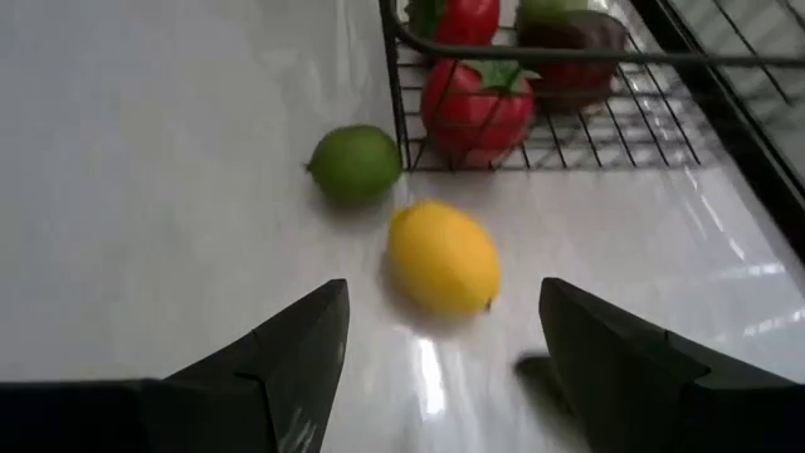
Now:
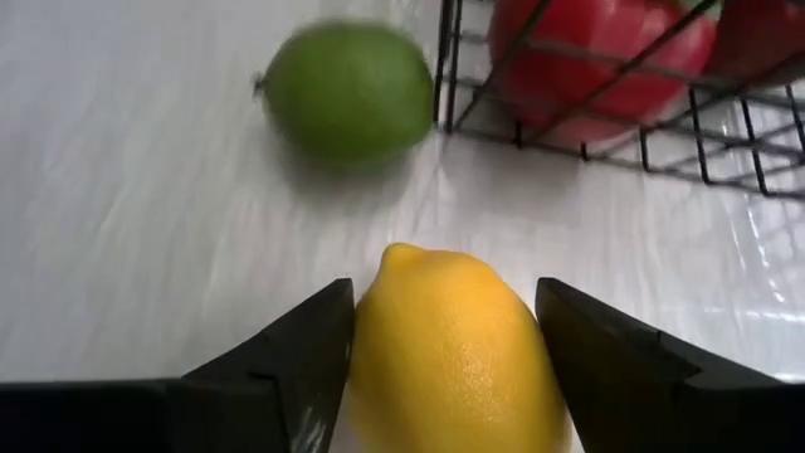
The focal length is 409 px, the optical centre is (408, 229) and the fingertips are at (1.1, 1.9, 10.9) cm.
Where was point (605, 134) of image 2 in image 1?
[497, 154]
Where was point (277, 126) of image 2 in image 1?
[320, 187]
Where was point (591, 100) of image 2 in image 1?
[477, 140]
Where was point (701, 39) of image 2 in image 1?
[522, 99]
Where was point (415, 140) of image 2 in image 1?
[394, 179]
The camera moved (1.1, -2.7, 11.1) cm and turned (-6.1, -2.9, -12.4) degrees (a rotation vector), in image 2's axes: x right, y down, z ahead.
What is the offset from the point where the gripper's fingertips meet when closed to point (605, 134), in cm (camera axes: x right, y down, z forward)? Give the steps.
Same point in image 1: (497, 154)
Lens distortion: small
With the camera's turn undone = (497, 154) rotated by (6.1, 2.9, 12.4) degrees = (541, 131)
Parallax in x = 541 − 605 = -64 px
Pixels from centre = 541 − 408 = 133 px
Depth = (focal length × move right − pixels from centre × move ahead) / parallax = (409 × 1.1 − 133 × 11.1) / (-64) = (449.9 − 1476.3) / (-64) = -1026.4 / (-64) = 16.0 cm
Right of the camera = (x − centre x) × depth / focal length = (605 − 408) × 16.0 / 409 = 7.7 cm
Down from the camera = (y − centre y) × depth / focal length = (134 − 229) × 16.0 / 409 = -3.7 cm
Offset = (right, down, depth) − fingertips = (7.7, -3.7, 16.0) − (1.1, 1.9, 10.9) = (6.6, -5.6, 5.1) cm
Between the fingers? no
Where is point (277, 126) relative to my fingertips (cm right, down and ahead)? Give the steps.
Same point in image 1: (320, 187)
Lens distortion: small
With the camera's turn undone = (320, 187) rotated by (6.1, 2.9, 12.4) degrees = (356, 127)
Parallax in x = 356 − 277 = 79 px
Pixels from centre = 356 − 408 = -52 px
Depth = (focal length × move right − pixels from centre × move ahead) / parallax = (409 × 1.1 − (-52) × 11.1) / 79 = (449.9 − (-577.2)) / 79 = 1027.1 / 79 = 13.0 cm
Right of the camera = (x − centre x) × depth / focal length = (277 − 408) × 13.0 / 409 = -4.2 cm
Down from the camera = (y − centre y) × depth / focal length = (126 − 229) × 13.0 / 409 = -3.3 cm
Offset = (right, down, depth) − fingertips = (-4.2, -3.3, 13.0) − (1.1, 1.9, 10.9) = (-5.3, -5.2, 2.1) cm
Between the fingers? no
